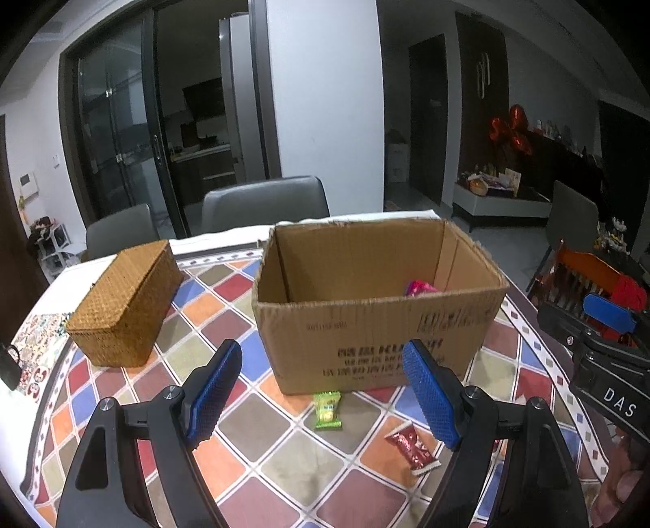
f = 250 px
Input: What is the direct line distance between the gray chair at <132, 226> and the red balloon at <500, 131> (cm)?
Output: 290.0 cm.
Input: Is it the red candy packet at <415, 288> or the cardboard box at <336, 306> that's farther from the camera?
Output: The red candy packet.
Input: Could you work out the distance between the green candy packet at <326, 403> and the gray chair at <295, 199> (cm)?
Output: 56.8 cm.
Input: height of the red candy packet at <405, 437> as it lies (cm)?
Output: 1.9 cm.
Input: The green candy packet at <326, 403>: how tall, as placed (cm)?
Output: 1.6 cm.
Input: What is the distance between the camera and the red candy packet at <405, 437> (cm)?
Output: 20.6 cm.
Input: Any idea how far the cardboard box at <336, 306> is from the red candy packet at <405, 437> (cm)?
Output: 16.1 cm.
